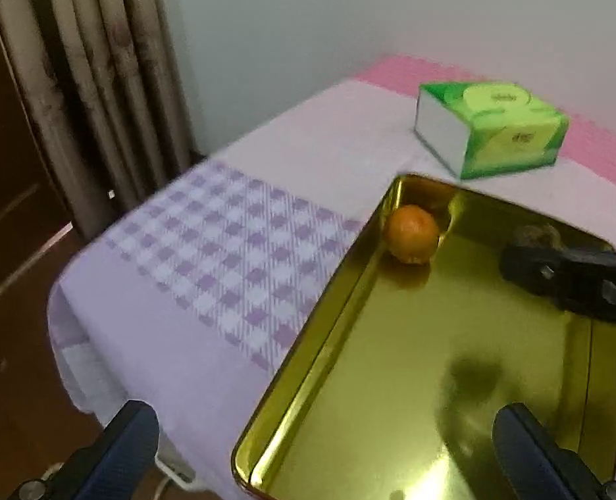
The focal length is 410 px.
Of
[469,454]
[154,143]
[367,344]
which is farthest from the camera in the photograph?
[154,143]

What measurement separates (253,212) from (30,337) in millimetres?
906

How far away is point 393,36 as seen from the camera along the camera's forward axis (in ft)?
1.973

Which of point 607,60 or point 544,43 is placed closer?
point 607,60

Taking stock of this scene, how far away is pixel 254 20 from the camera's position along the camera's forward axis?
2.491 ft

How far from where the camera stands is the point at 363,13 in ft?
1.989

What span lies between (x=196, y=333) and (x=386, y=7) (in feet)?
1.934

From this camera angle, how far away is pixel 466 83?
374 mm

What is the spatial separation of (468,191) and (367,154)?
0.465 ft

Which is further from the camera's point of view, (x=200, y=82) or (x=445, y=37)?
(x=200, y=82)

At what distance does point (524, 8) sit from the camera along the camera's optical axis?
433 millimetres

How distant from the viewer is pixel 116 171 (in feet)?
3.342

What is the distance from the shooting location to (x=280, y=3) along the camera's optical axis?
69.4 cm

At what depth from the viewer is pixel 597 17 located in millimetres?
366

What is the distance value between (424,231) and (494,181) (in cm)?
14.5

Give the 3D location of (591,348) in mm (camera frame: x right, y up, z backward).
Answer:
(198, -64, -225)

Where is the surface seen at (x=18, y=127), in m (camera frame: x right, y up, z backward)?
(-0.788, 0.353, -0.863)

